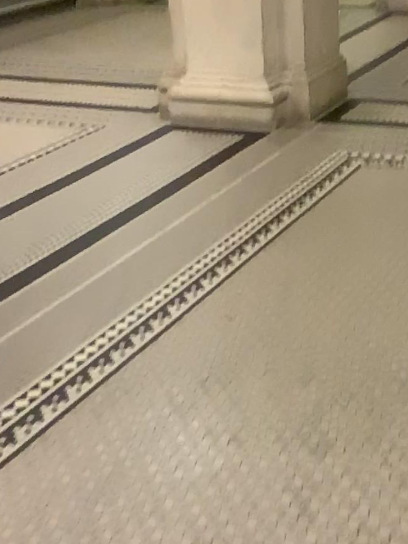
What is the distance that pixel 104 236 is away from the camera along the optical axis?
4.33 meters

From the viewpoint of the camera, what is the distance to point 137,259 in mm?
4062

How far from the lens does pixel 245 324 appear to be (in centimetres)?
346

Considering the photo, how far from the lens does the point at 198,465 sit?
8.80 ft

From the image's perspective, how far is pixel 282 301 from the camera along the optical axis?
3.60 m

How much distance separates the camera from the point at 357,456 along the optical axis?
8.69 feet

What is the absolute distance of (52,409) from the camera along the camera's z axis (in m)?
3.03
